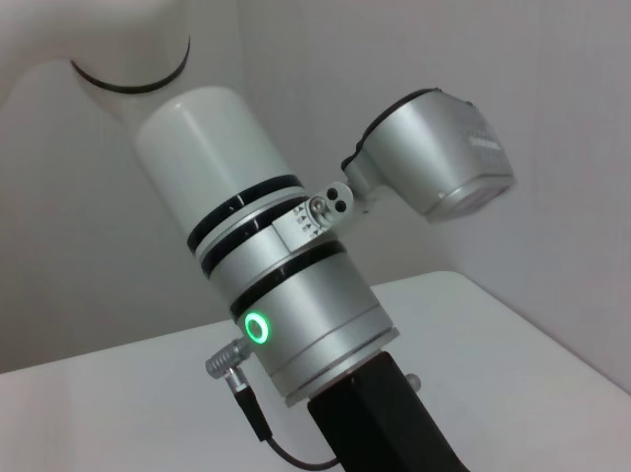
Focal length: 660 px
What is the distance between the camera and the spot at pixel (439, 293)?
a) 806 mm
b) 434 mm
a) 806 mm
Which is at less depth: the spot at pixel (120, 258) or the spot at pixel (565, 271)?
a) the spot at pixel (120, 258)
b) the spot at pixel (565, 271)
b) the spot at pixel (565, 271)
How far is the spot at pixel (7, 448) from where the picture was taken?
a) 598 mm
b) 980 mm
a) 598 mm
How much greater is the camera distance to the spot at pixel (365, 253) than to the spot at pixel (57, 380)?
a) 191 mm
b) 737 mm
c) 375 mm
c) 375 mm
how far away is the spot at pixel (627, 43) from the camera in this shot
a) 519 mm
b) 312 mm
a) 519 mm
